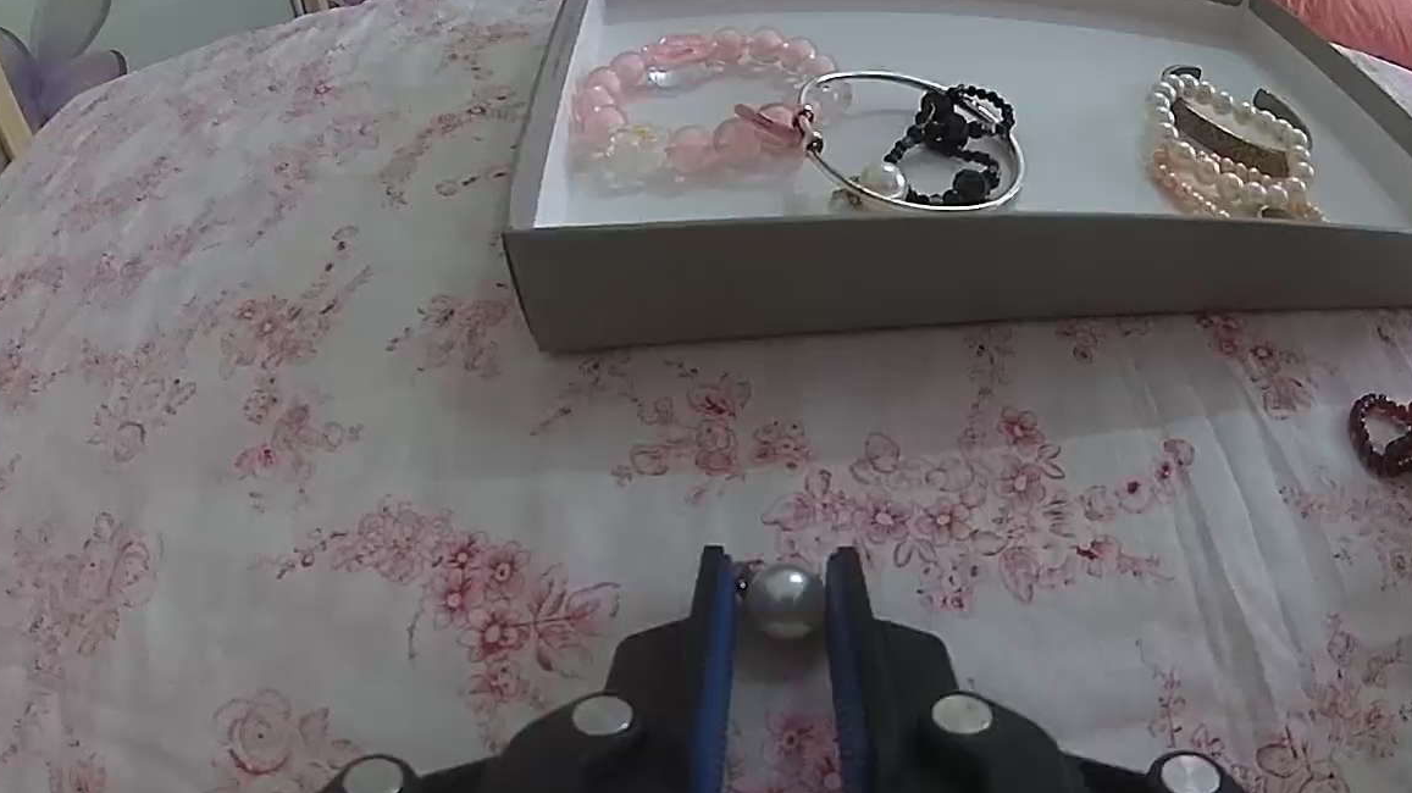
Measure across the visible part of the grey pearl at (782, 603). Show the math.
True size ≈ 1.3 cm
Endpoints: (782, 561), (782, 641)
Size in pixels = 641 - 561 = 80 px
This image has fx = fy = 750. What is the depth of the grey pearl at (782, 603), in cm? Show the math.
Distance = focal length × true size / size in pixels = 750 × 1.3 / 80 = 12.2 cm
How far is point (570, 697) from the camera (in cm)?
11.4
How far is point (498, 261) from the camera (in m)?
0.182
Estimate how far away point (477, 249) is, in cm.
18.5
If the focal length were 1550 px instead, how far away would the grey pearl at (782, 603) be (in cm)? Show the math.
Distance = focal length × true size / size in pixels = 1550 × 1.3 / 80 = 25.2 cm
